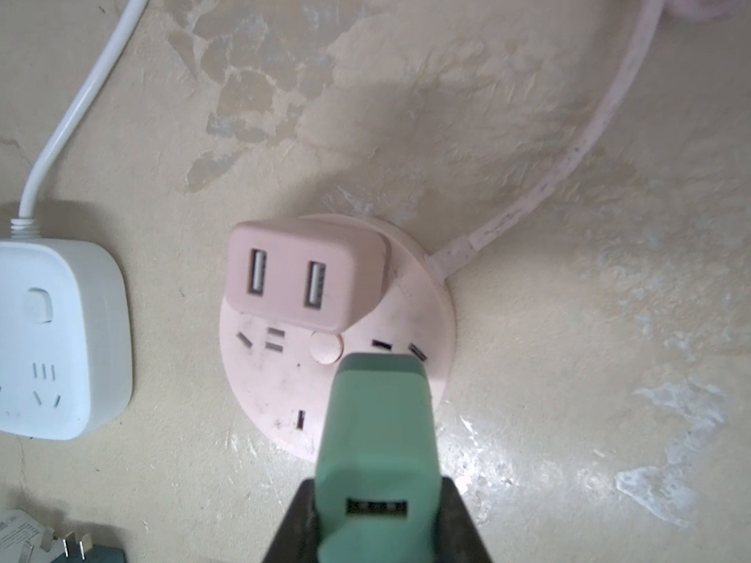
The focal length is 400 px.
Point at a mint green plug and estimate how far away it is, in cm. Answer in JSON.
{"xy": [378, 481], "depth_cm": 7.8}
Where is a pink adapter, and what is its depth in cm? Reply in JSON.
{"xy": [331, 283], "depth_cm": 10.8}
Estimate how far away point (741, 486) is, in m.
0.157
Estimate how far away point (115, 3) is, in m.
0.197
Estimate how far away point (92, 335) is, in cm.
19.7
